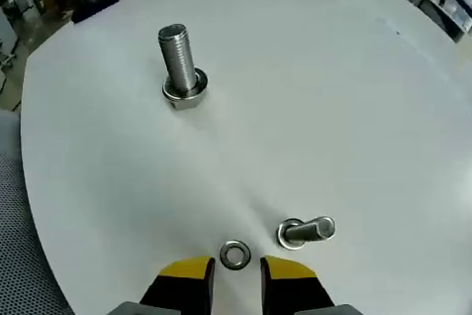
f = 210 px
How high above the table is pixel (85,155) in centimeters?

0.0 cm

